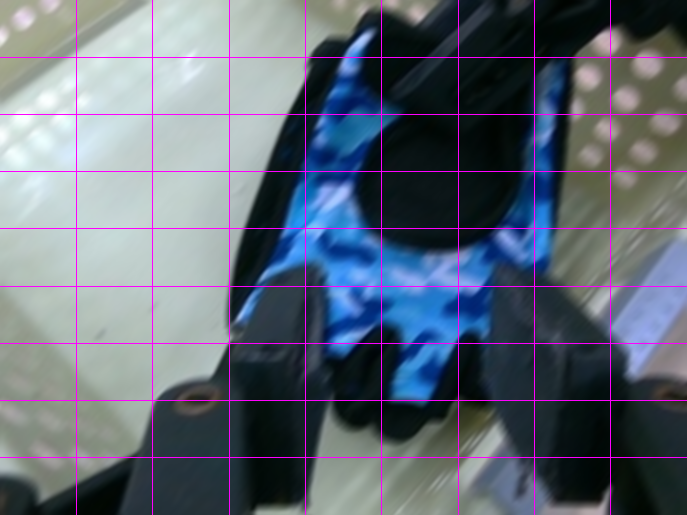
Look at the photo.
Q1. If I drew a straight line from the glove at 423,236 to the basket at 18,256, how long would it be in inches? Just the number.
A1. 6.9

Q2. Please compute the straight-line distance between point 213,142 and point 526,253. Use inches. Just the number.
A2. 6.1

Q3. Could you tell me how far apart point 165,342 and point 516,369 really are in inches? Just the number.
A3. 6.3

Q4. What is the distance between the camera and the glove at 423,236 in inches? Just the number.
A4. 6.4

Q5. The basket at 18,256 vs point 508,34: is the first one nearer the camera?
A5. Nope.

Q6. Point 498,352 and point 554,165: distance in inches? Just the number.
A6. 3.5

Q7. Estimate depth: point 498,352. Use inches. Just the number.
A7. 3.7

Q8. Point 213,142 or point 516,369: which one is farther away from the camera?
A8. point 213,142

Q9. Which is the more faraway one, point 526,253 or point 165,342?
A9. point 165,342

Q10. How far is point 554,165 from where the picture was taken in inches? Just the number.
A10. 6.4

